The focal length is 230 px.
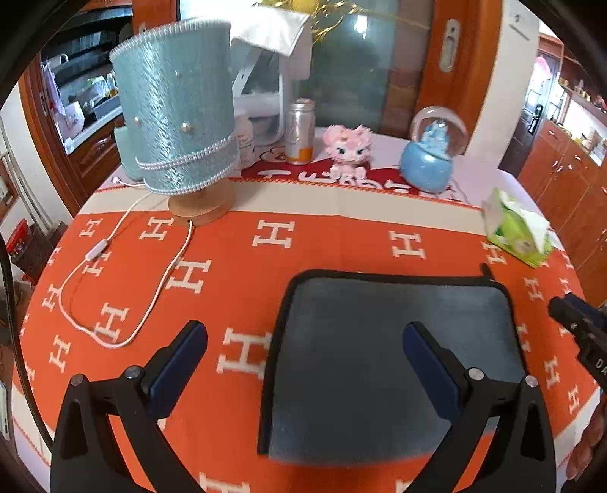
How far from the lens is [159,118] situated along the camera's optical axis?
0.163 m

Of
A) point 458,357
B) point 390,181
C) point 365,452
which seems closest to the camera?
point 365,452

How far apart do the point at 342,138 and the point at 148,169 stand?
0.900ft

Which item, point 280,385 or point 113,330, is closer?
point 280,385

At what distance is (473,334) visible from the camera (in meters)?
0.195

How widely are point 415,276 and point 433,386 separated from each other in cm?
19.3

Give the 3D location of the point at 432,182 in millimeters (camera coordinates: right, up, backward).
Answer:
(223, 129, -342)

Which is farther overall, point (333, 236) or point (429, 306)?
point (333, 236)

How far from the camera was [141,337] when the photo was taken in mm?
194

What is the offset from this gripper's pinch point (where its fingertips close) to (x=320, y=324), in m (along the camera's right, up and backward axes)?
(0.017, -0.027, -0.077)

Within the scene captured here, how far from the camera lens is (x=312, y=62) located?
1.359 feet

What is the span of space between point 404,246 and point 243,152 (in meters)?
0.289

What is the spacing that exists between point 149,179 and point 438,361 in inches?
11.86

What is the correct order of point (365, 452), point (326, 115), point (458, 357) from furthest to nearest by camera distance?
1. point (326, 115)
2. point (458, 357)
3. point (365, 452)

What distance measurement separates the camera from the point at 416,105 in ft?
1.502

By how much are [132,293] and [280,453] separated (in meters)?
0.234

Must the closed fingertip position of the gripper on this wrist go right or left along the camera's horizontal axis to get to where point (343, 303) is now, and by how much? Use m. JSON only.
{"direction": "right", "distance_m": 0.040}

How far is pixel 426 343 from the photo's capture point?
0.087m

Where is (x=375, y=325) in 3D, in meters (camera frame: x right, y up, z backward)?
(0.070, -0.065, -0.209)

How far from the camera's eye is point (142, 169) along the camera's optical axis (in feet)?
0.677

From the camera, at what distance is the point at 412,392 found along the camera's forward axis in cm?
16.5

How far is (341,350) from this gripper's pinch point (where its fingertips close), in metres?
0.086

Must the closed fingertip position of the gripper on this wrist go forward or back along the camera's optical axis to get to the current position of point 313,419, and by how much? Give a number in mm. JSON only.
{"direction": "forward", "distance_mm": 21}

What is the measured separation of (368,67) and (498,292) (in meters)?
0.559

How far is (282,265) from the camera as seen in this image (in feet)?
0.849

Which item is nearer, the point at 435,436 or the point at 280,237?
the point at 435,436

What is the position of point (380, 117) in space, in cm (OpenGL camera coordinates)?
(21.5, 38.4, -53.4)
